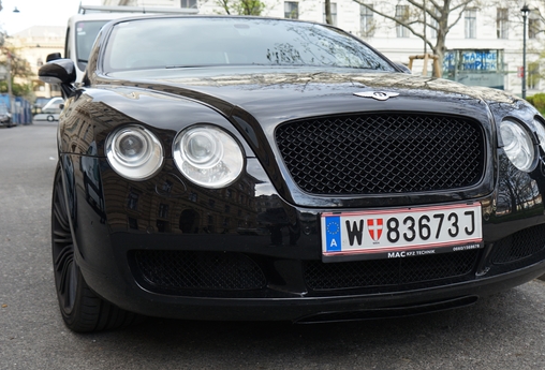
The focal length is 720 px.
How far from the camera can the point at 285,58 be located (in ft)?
12.5

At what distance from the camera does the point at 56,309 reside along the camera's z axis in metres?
3.37

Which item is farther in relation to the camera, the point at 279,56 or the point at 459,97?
the point at 279,56

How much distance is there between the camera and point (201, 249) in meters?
2.34

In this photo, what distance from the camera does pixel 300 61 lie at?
3780 mm

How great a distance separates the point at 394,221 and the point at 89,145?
1.09 metres

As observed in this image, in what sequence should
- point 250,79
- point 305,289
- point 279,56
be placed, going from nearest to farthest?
1. point 305,289
2. point 250,79
3. point 279,56

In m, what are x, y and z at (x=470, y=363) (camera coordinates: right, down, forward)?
(0.72, 0.64, 2.58)

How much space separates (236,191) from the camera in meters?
2.33

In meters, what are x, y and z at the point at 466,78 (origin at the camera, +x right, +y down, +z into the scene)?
(10.30, -5.65, 37.97)

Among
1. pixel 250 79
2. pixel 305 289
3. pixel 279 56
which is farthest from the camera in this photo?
pixel 279 56

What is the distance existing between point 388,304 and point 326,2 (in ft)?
58.4

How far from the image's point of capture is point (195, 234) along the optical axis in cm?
232

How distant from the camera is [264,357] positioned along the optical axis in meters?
2.67

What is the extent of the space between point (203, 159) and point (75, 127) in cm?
67

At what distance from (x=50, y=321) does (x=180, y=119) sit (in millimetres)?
1279

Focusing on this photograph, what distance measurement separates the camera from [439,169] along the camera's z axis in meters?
2.54

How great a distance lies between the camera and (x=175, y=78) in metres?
3.08

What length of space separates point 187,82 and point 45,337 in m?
1.19

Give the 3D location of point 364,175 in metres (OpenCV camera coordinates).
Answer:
(0.31, -0.03, 2.44)

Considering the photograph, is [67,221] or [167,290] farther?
[67,221]

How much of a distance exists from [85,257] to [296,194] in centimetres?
80
